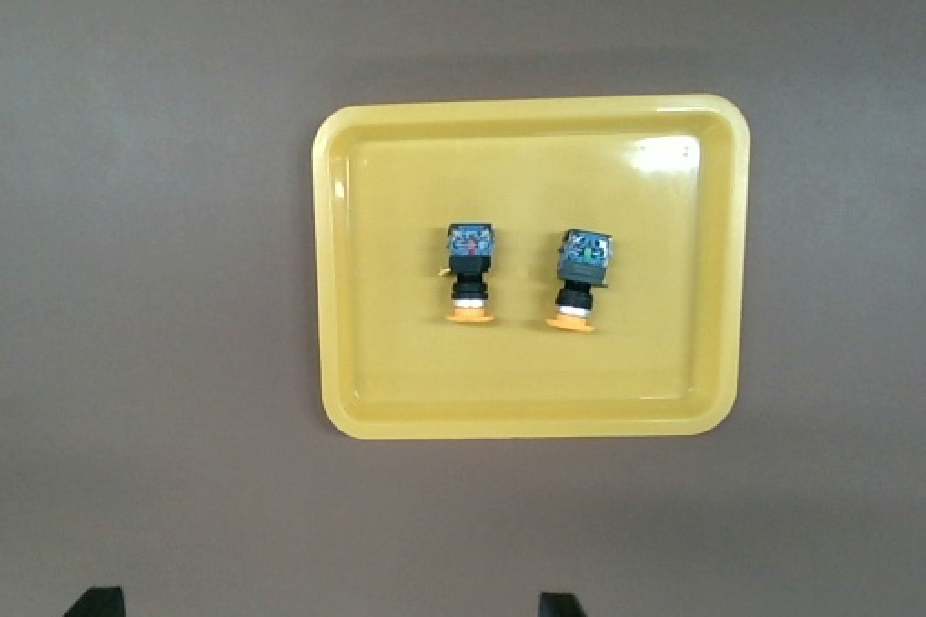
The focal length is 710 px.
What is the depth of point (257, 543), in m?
0.625
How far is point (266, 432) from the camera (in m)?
0.609
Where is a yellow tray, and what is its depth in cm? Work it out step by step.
Location: (648, 171)
Edge pixels: (318, 271), (742, 263)
Size in the image = √((742 - 318)² + (271 - 263)²) = 424 px
Physical size ≈ 32.9 cm
Depth = focal length · physical size / size in the image = 710 · 32.9 / 424 = 55.1 cm
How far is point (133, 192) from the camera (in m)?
0.583
